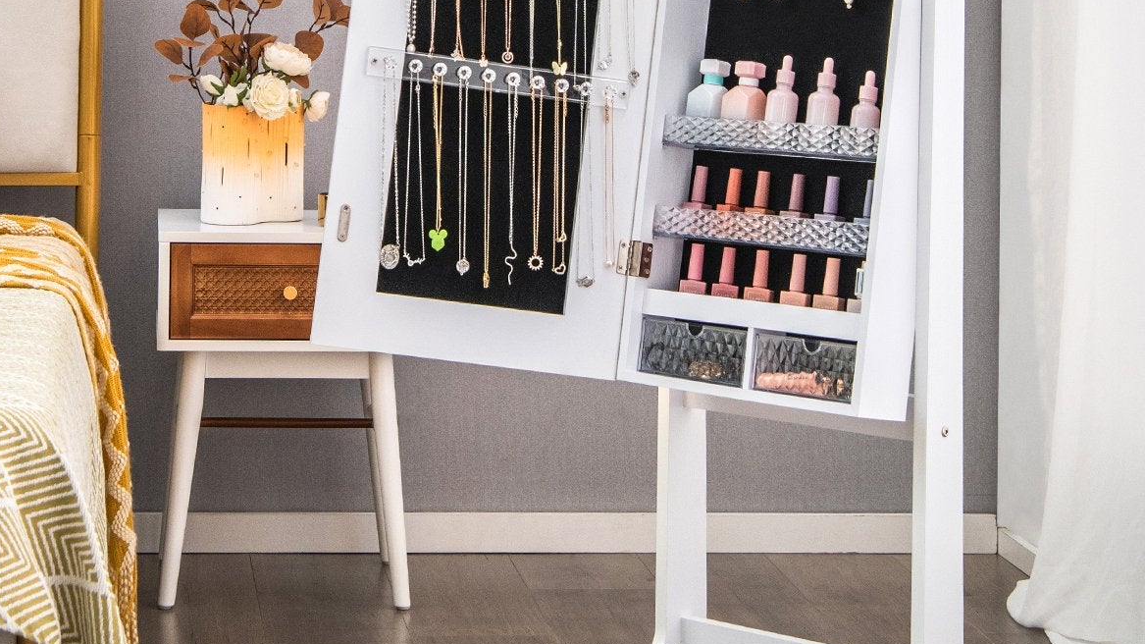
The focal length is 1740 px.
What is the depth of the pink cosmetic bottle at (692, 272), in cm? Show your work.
Opposite edges: (699, 243), (691, 293)
Actual size ~ 7.5 cm
Apparent size = sqrt((699 - 691)**2 + (293 - 243)**2) = 51 px
Depth = focal length * actual size / apparent size = 1740 * 7.5 / 51 = 255.9 cm
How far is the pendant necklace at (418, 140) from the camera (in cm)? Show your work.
Opposite edges: (414, 59), (413, 265)
Actual size ~ 30.3 cm
Apparent size = sqrt((414 - 413)**2 + (265 - 59)**2) = 206 px
Depth = focal length * actual size / apparent size = 1740 * 30.3 / 206 = 255.9 cm
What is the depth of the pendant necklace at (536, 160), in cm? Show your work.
Opposite edges: (537, 75), (536, 269)
Actual size ~ 28.5 cm
Apparent size = sqrt((537 - 536)**2 + (269 - 75)**2) = 194 px
Depth = focal length * actual size / apparent size = 1740 * 28.5 / 194 = 255.6 cm
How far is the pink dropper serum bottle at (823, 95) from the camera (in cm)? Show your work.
Opposite edges: (828, 57), (821, 125)
Actual size ~ 9.8 cm
Apparent size = sqrt((828 - 821)**2 + (125 - 57)**2) = 68 px
Depth = focal length * actual size / apparent size = 1740 * 9.8 / 68 = 250.8 cm
